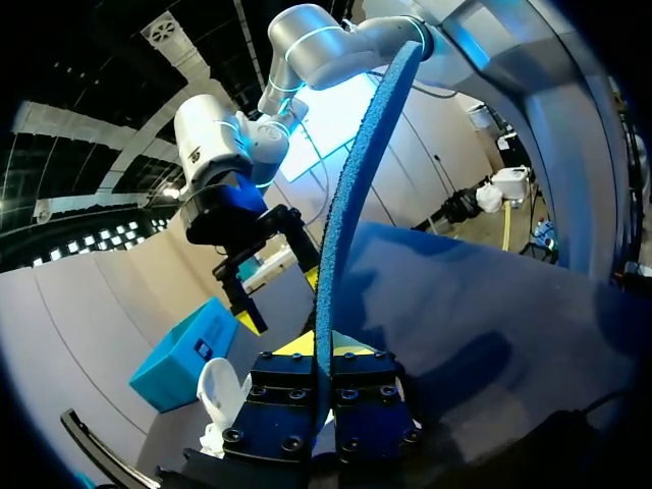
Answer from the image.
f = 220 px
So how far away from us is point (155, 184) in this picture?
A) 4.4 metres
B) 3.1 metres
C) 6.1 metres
A
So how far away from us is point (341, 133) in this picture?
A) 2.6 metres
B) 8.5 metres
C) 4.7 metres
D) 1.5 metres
D
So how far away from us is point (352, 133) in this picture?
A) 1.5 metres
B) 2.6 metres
A
